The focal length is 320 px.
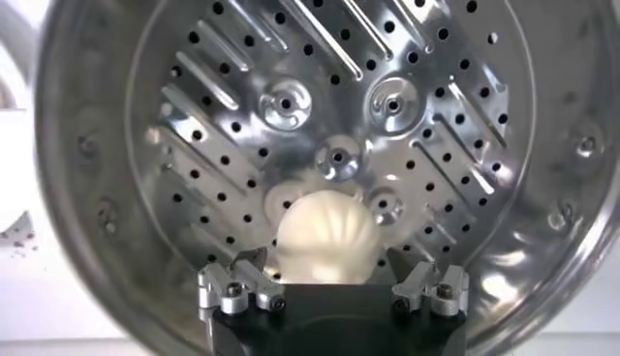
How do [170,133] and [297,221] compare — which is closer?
[170,133]

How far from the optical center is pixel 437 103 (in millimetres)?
213

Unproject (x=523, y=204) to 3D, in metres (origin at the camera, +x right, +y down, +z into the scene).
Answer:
(0.151, 0.018, 0.227)

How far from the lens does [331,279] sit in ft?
0.740

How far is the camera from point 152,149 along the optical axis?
0.700ft

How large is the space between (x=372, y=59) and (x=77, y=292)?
0.475m

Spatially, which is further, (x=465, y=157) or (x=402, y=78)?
(x=465, y=157)

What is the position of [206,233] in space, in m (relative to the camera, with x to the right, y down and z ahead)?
(-0.081, 0.041, 0.239)

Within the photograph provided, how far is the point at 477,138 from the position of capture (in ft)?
0.732

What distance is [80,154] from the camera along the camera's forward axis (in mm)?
164

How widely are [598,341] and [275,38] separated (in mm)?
633

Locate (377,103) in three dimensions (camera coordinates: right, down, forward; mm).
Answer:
(43, -51, 212)

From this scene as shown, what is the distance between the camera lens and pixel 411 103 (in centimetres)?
21.3

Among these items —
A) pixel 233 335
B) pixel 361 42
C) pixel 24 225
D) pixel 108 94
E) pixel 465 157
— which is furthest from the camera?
pixel 24 225

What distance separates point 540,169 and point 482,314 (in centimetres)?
10.7

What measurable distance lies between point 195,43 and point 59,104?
84mm

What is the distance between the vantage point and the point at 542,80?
20.4cm

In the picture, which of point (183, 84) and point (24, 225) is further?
point (24, 225)

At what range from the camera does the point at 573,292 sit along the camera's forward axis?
18.6cm

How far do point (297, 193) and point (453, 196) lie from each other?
11.7 centimetres

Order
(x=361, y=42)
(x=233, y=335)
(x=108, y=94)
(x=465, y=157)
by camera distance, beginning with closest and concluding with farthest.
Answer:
(x=233, y=335) → (x=108, y=94) → (x=361, y=42) → (x=465, y=157)

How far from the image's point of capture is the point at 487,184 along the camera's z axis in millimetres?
235

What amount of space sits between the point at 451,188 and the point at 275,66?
0.153m
